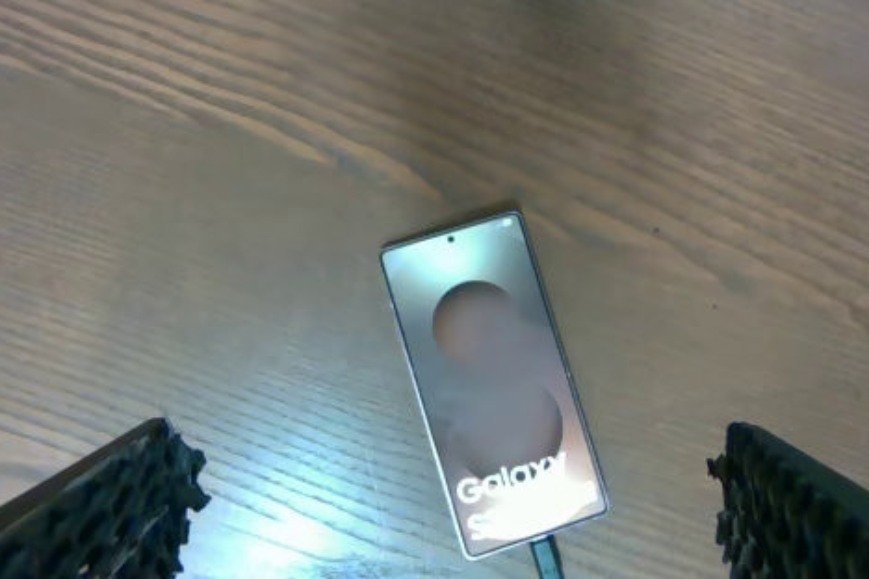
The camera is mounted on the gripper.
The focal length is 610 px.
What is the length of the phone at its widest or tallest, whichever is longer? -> 16 cm
